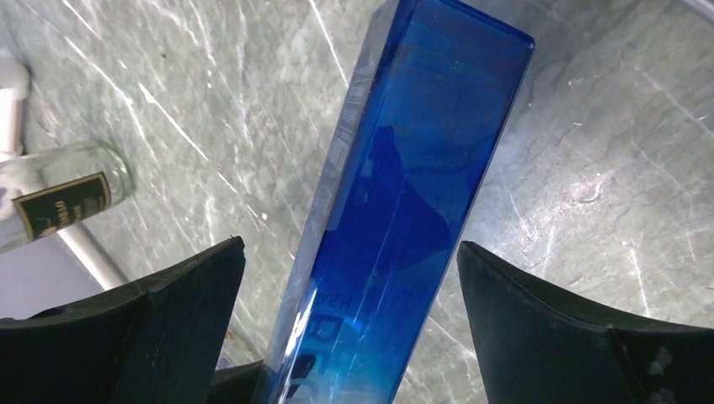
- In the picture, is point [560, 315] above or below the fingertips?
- below
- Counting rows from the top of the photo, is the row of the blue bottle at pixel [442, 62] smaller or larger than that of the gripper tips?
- smaller
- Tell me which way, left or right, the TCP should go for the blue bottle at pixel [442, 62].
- right
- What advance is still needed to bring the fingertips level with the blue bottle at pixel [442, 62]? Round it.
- 4 cm
